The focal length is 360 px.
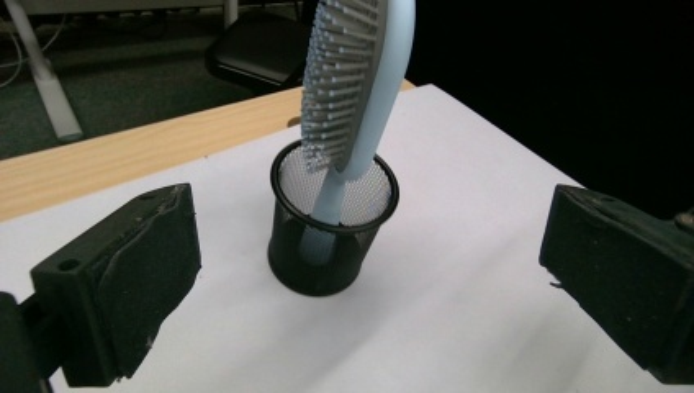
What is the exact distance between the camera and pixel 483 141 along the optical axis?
50.9 cm

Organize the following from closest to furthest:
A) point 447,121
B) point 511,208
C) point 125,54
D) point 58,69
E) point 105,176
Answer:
point 105,176
point 511,208
point 447,121
point 58,69
point 125,54

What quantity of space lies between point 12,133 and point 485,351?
1.481 metres

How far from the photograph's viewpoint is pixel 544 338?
311 mm

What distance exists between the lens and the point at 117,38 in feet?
5.284

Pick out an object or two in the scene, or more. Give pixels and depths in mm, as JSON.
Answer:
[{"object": "cup", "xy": [331, 230], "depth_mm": 219}]

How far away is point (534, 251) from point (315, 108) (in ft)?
1.011

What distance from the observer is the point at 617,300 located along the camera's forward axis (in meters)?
0.073

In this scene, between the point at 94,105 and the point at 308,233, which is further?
the point at 94,105

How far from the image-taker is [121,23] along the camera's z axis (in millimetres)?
1705

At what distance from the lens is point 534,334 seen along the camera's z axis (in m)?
0.311

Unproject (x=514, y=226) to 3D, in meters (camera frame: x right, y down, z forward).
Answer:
(0.190, 0.034, 0.400)

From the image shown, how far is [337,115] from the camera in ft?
0.594

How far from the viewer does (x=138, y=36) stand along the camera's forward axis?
5.431 ft

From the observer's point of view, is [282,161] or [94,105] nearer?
[282,161]

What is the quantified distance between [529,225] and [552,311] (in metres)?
0.108

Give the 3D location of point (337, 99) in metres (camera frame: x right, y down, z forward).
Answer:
(-0.005, -0.049, 0.179)

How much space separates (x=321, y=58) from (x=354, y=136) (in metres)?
0.043
